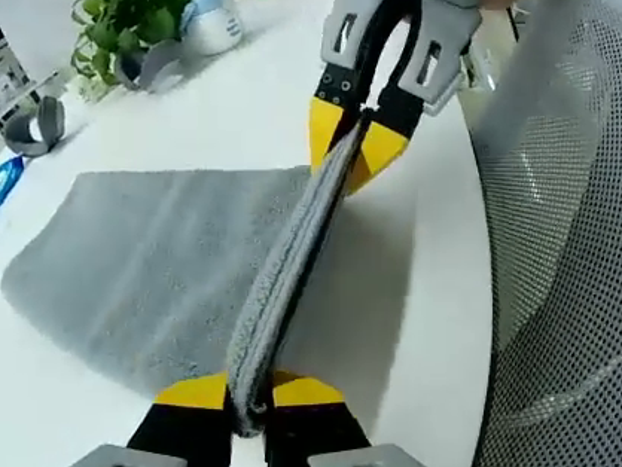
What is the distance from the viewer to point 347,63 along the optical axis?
0.155m

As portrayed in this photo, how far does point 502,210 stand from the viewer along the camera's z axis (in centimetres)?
21.7

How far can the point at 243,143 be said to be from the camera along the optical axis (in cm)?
30.7

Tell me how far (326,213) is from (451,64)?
0.102 metres

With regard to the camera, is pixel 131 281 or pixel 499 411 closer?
pixel 499 411

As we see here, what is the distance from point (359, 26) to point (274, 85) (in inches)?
10.78

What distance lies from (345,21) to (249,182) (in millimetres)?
148

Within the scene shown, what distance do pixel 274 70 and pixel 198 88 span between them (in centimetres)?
12.6

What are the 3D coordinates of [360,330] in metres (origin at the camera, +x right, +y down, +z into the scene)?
(0.029, 0.054, 0.169)

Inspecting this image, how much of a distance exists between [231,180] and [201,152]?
0.085 meters

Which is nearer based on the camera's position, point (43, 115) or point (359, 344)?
point (359, 344)

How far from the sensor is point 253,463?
12.5 cm

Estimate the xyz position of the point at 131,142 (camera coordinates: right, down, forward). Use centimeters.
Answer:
(-24.1, -12.7, 36.7)

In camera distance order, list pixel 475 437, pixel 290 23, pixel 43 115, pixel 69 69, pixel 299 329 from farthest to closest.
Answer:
pixel 69 69
pixel 290 23
pixel 43 115
pixel 299 329
pixel 475 437

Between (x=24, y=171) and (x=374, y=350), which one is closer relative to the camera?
(x=374, y=350)

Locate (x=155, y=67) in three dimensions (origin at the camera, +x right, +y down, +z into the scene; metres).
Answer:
(-0.260, -0.293, 0.445)

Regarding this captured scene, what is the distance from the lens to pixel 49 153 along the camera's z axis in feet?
1.423

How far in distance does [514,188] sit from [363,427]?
0.672ft

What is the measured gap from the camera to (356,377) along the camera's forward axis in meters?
0.152

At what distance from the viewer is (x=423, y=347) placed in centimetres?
15.8

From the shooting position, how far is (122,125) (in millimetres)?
416

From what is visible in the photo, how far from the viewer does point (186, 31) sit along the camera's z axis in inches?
19.66

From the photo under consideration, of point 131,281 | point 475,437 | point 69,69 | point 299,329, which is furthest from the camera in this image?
point 69,69
